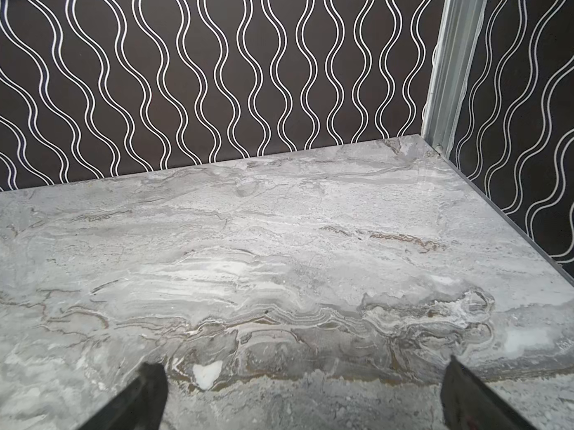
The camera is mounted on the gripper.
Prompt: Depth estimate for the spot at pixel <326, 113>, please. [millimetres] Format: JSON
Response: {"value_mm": 445}

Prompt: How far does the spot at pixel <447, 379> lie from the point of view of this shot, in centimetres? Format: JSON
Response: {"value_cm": 8.9}

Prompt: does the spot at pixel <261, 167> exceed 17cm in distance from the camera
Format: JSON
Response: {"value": true}

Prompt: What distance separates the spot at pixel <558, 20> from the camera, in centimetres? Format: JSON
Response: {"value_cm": 25.1}

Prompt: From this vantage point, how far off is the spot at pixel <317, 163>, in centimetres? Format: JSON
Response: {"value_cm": 40.1}

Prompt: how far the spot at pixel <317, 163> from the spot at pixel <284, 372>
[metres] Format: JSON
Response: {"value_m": 0.274}

